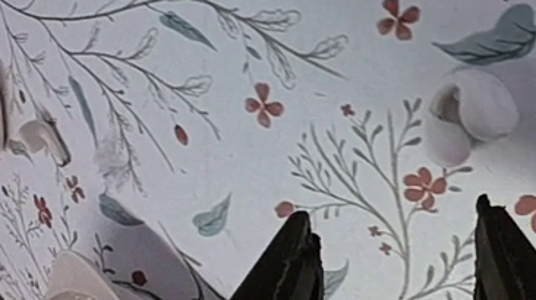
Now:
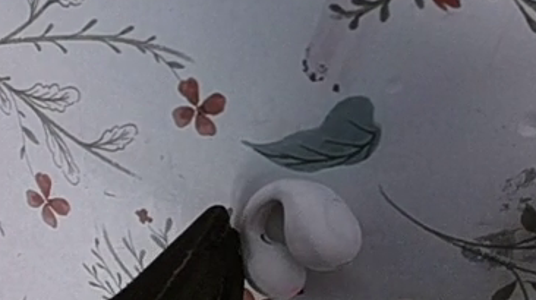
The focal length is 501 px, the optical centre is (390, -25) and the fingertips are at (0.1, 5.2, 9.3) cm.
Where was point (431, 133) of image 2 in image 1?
out of view
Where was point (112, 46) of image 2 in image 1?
out of view
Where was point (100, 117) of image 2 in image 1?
[316, 32]
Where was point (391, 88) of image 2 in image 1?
out of view
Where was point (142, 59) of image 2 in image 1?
out of view
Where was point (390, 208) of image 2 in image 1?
out of view
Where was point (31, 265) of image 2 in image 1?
[241, 163]
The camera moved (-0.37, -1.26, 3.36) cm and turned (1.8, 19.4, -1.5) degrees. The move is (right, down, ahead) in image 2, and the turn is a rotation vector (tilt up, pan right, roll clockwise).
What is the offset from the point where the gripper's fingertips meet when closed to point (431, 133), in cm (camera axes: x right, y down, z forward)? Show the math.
Same point in image 1: out of view, so can't triangulate
Depth ≈ 9.8 cm
Right of the camera = (x − centre x) × depth / focal length = (431 − 390) × 9.8 / 501 = 0.8 cm
Down from the camera = (y − centre y) × depth / focal length = (133 − (-25)) × 9.8 / 501 = 3.1 cm
Offset = (right, down, depth) − fingertips = (0.8, 3.1, 9.8) − (0.1, 5.2, 9.3) = (0.7, -2.1, 0.5) cm
Between the fingers? maybe
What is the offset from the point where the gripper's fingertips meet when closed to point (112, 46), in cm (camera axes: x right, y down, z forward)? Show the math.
Same point in image 1: out of view, so can't triangulate
Depth ≈ 10.1 cm
Right of the camera ≈ -6.3 cm
Down from the camera ≈ 1.6 cm
Offset = (right, down, depth) − fingertips = (-6.3, 1.6, 10.1) − (0.1, 5.2, 9.3) = (-6.4, -3.6, 0.8) cm
Between the fingers? no
